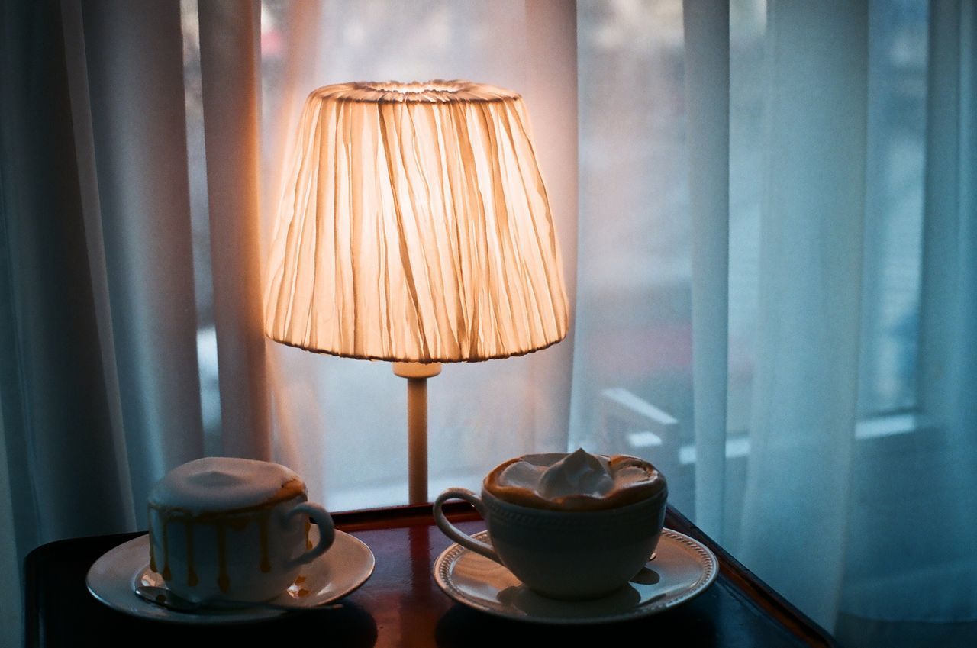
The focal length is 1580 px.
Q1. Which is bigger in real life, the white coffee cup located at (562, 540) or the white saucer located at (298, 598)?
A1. I think the white saucer.

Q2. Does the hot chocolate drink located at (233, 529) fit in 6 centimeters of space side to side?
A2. No

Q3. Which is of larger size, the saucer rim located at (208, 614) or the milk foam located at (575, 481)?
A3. The saucer rim is bigger.

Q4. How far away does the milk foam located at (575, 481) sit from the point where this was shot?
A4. Depth: 85.2 centimeters.

